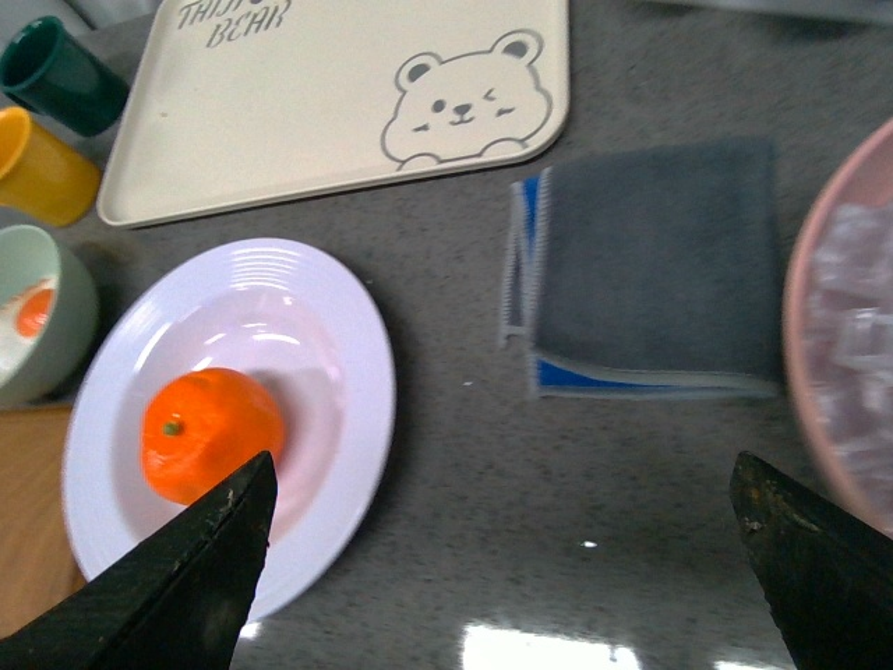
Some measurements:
(1) Compute the displacement from the fingertips to the pink bowl at (863, 180) in the end-effector frame.
Solution: right by 0.129m, up by 0.025m, forward by 0.109m
(2) Along the gripper's pointing direction, how far is the fingertip plane from the plate at (271, 310)?
Solution: 0.234m
(3) For the plate at (271, 310), what's the left/right correction for the gripper?
Solution: left by 0.119m
